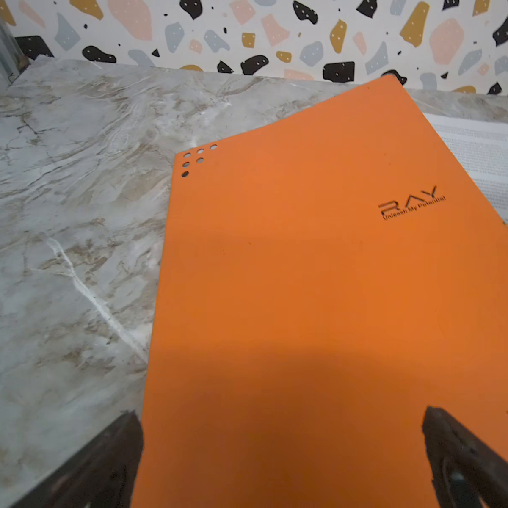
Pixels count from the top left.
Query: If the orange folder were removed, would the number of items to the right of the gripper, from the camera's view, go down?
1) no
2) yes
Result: 2
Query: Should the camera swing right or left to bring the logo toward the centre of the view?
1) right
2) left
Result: 1
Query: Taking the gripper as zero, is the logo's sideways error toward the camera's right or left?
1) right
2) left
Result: 1
